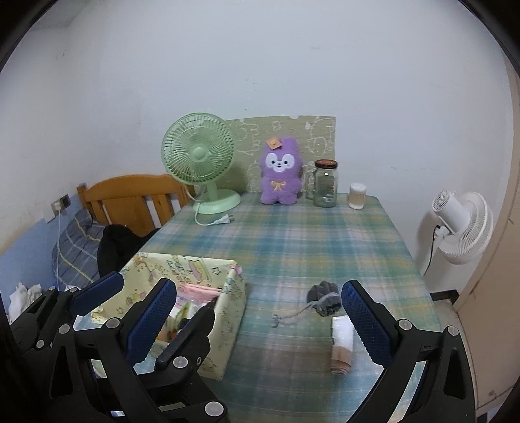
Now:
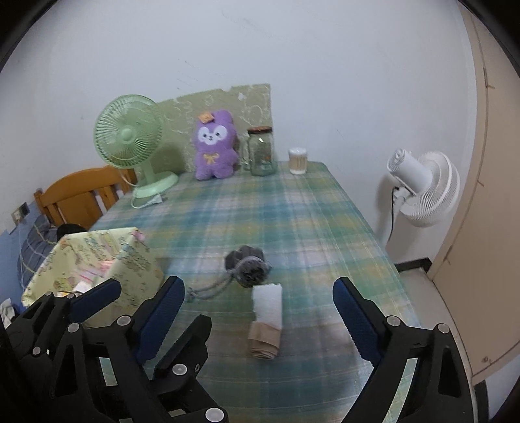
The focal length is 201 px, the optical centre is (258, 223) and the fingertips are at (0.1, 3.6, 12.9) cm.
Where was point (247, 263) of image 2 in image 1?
[330, 298]
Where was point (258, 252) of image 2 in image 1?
[335, 287]
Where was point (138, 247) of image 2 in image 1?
[237, 280]
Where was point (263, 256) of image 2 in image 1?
[338, 291]
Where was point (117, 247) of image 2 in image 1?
[209, 275]
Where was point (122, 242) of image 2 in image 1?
[218, 272]
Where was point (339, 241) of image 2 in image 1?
[394, 280]
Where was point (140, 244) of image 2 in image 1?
[238, 277]
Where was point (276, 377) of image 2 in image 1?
[346, 388]
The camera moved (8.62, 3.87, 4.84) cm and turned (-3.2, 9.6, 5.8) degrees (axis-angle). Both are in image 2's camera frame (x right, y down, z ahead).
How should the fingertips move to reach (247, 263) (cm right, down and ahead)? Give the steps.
In image 1: (330, 298)
Lens distortion: too large to triangulate
Depth: about 25.0 cm
Right of the camera = (x - centre x) * depth / focal length = (247 - 258) * 25.0 / 201 = -1.4 cm
Down from the camera = (y - centre y) * depth / focal length = (263 - 223) * 25.0 / 201 = 5.0 cm
Offset = (right, down, depth) - fingertips = (-1.4, 5.0, 25.0) - (0.1, 3.6, 12.9) = (-1.5, 1.4, 12.1) cm
Between the fingers? no
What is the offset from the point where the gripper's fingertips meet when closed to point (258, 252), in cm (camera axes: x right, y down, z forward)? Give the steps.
In image 1: (335, 287)
Lens distortion: too large to triangulate
Depth: about 27.8 cm
Right of the camera = (x - centre x) * depth / focal length = (258 - 258) * 27.8 / 201 = 0.0 cm
Down from the camera = (y - centre y) * depth / focal length = (252 - 223) * 27.8 / 201 = 4.0 cm
Offset = (right, down, depth) - fingertips = (0.0, 4.0, 27.8) - (0.1, 3.6, 12.9) = (-0.1, 0.4, 14.9) cm
Between the fingers? no
